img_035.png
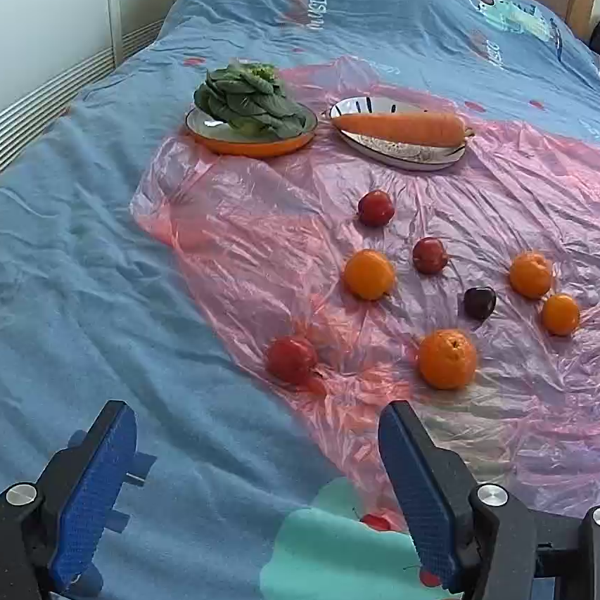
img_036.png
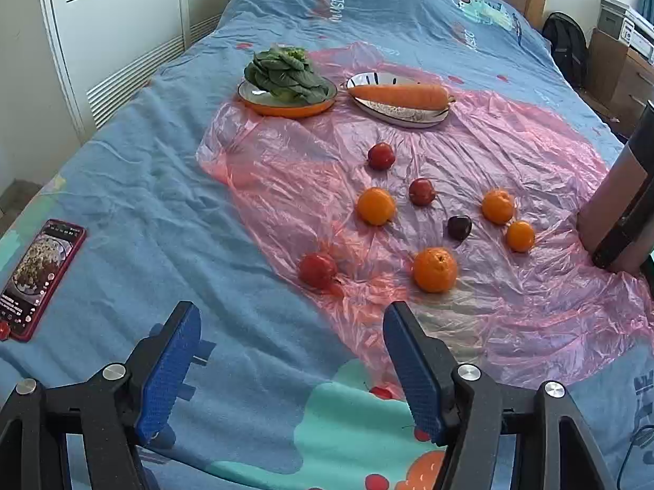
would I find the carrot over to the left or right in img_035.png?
Right.
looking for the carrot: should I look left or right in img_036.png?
Right.
